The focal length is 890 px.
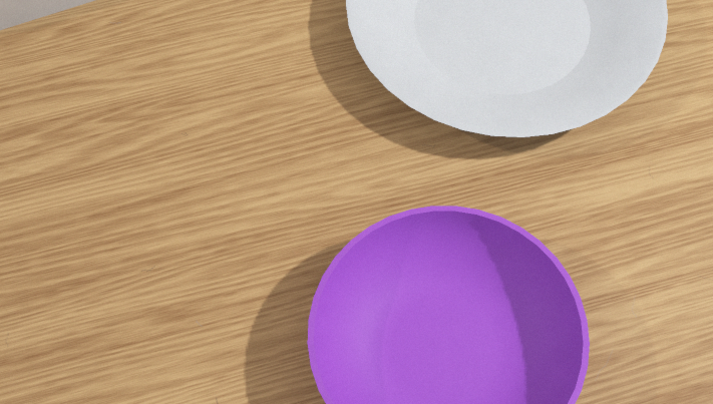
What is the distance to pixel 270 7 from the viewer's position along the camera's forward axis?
0.552m

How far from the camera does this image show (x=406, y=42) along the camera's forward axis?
0.528m

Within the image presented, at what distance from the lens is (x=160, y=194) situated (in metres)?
0.496

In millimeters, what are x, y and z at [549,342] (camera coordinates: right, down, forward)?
(95, 69, 438)

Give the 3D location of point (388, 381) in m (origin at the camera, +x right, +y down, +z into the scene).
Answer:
(0.016, 0.089, 0.441)

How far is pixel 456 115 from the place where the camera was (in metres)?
0.490

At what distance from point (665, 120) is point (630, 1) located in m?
0.077

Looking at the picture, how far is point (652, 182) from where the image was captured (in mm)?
490

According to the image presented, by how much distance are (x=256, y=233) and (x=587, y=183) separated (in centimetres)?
18.4

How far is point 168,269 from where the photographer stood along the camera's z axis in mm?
476

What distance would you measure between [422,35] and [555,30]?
80mm

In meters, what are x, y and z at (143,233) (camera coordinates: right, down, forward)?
(-0.115, 0.017, 0.486)

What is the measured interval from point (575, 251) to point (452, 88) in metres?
0.117

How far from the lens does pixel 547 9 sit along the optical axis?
21.28 inches

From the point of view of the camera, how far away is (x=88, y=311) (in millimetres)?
467

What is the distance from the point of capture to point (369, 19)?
1.717 ft
